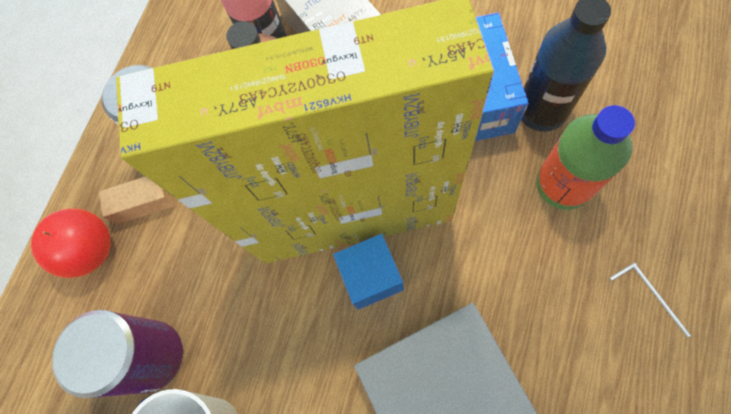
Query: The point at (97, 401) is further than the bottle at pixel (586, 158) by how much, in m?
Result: 0.08
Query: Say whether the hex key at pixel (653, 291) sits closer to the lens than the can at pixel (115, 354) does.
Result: no
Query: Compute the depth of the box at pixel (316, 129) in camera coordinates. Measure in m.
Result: 0.30
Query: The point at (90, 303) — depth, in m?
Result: 0.57
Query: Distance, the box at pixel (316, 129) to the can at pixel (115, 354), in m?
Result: 0.29
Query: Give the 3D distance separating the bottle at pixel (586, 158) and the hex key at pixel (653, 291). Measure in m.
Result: 0.18
